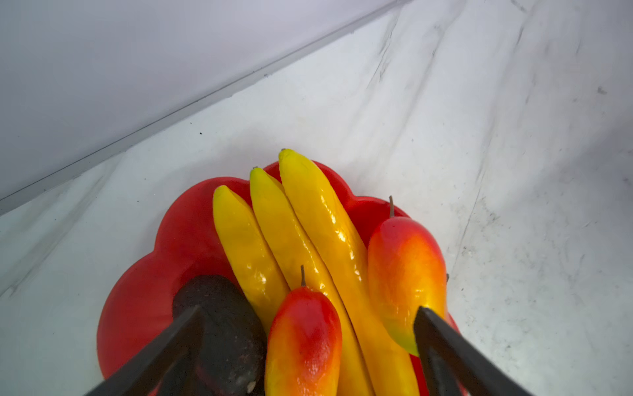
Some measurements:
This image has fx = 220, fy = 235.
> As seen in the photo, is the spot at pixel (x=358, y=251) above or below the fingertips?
above
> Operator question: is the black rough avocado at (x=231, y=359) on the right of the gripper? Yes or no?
no
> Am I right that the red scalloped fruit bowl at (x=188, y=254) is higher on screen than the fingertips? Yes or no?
yes
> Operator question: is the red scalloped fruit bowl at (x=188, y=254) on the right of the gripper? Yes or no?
no
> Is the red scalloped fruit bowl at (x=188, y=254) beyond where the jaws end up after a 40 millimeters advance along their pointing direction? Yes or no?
yes
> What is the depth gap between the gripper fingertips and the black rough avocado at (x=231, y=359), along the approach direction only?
roughly 20 millimeters
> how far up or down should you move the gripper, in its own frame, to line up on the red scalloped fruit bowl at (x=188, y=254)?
41 millimeters down
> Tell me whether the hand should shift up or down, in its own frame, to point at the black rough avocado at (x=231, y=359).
down
